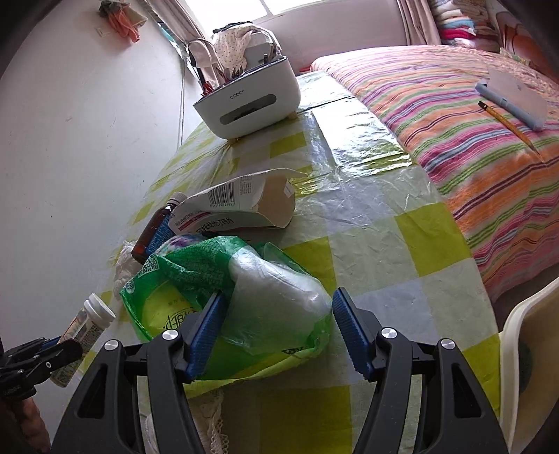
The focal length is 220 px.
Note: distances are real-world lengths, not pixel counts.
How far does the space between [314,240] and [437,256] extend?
0.098 meters

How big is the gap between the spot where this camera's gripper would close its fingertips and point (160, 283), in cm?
8.4

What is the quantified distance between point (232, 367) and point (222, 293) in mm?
46

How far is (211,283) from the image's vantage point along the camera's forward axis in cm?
11.9

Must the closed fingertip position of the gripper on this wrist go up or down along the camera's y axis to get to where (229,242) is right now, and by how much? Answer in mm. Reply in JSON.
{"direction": "up", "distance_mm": 34}

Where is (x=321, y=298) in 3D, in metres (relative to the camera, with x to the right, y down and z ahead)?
(0.022, 0.032, 0.109)

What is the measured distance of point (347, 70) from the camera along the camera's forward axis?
55.0 cm

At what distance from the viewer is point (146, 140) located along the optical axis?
2.426 ft

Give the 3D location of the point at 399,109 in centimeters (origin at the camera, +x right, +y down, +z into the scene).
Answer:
(20.2, -21.7, 27.2)

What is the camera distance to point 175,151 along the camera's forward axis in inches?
36.22

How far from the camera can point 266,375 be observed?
0.102 m

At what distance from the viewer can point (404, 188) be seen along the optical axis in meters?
0.165

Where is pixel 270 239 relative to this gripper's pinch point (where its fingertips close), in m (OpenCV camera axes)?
(-0.009, -0.035, 0.064)

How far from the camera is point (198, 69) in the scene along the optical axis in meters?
1.139

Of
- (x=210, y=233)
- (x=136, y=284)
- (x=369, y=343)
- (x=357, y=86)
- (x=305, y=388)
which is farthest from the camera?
(x=357, y=86)

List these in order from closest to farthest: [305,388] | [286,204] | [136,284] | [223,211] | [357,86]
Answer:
[305,388]
[136,284]
[223,211]
[286,204]
[357,86]

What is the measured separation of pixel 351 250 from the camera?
0.153m

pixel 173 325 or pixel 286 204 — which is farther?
pixel 286 204

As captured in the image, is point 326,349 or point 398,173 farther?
point 398,173

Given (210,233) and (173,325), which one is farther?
(210,233)

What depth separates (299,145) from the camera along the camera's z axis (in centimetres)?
28.7

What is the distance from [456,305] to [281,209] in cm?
15.5

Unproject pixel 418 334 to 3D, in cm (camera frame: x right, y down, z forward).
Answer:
(8.0, 5.6, 9.7)

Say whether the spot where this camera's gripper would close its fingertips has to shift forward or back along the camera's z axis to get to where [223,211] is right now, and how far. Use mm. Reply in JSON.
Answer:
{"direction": "forward", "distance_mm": 34}

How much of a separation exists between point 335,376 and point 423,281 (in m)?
0.081

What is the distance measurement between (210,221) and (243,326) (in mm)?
127

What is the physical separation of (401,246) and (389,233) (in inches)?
0.61
